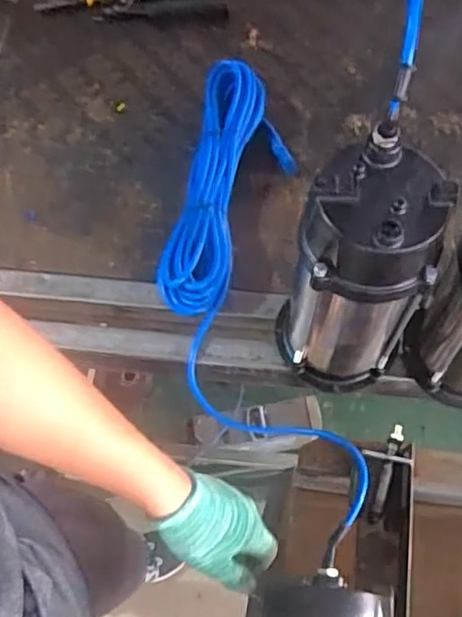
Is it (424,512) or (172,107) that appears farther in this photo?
(172,107)

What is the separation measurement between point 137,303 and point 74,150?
0.254 meters

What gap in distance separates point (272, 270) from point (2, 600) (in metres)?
0.481

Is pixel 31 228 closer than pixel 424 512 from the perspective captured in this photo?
No

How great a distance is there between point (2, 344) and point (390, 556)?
0.423 meters

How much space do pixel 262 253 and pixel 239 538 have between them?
379mm

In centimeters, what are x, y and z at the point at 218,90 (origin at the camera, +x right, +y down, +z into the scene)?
(-1.2, -27.3, 83.5)

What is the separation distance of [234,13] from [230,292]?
0.457 m

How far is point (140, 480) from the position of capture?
482 millimetres

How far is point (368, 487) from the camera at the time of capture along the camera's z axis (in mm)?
583

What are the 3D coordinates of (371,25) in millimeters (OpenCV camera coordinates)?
(219, -417, 970)

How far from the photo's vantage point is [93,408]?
0.469 m

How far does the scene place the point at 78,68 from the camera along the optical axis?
0.921 m

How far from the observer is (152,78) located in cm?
92.0

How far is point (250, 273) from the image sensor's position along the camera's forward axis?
0.758m

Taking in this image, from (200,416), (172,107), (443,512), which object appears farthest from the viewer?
(200,416)

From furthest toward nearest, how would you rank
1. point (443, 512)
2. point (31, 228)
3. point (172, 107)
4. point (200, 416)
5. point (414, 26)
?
point (200, 416), point (172, 107), point (31, 228), point (443, 512), point (414, 26)

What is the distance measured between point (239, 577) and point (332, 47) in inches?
30.60

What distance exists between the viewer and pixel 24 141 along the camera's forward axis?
85.4 centimetres

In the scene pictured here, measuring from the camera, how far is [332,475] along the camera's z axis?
635 millimetres

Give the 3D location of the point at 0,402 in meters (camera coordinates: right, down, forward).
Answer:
(-0.162, 0.071, 0.434)

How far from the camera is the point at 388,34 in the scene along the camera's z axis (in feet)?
3.127

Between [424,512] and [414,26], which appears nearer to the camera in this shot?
[414,26]
